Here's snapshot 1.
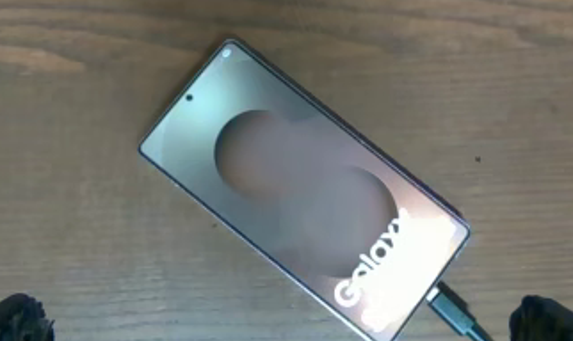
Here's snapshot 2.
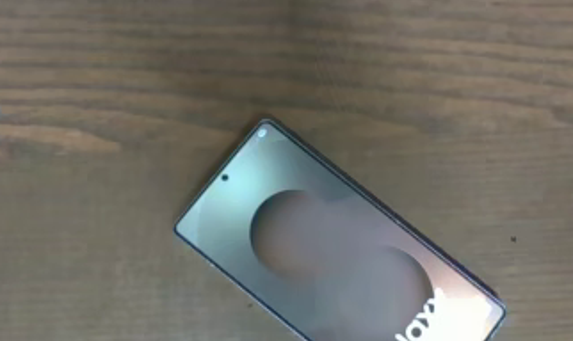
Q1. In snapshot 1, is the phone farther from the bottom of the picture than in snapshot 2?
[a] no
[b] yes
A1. b

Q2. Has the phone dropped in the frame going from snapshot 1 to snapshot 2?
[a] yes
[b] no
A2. a

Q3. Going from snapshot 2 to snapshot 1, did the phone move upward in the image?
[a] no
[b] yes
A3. b

